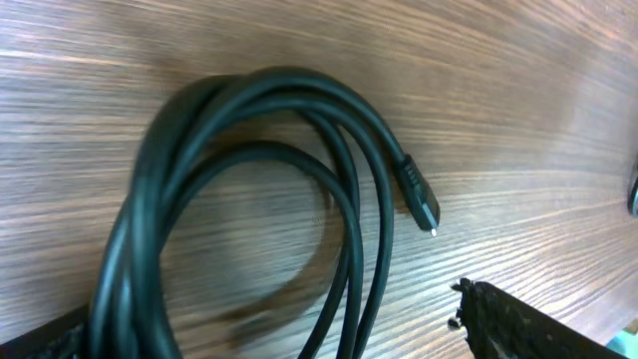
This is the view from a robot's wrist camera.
Query: The plug located at (422, 202): how far in front of the fingers, along the direction the hand points?
Result: The forward distance from the fingertips along the tool axis to the plug located at (422, 202) is 47mm.
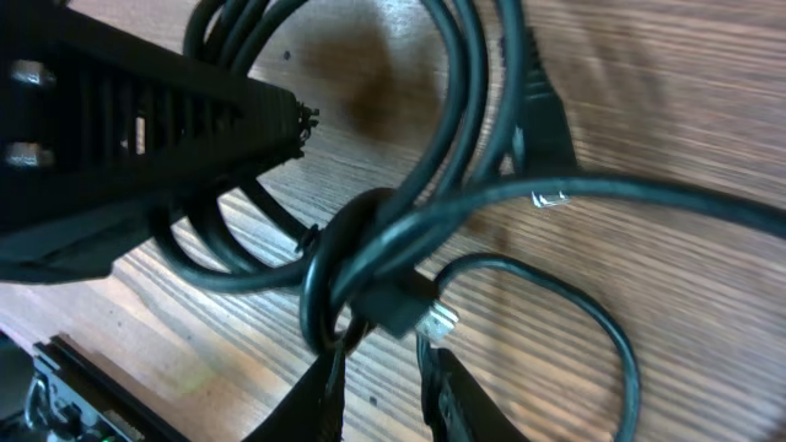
Query: The plug located at (399, 305): how far in front of the fingers, along the direction the hand points?
Result: The forward distance from the fingertips along the tool axis to the plug located at (399, 305) is 19mm.
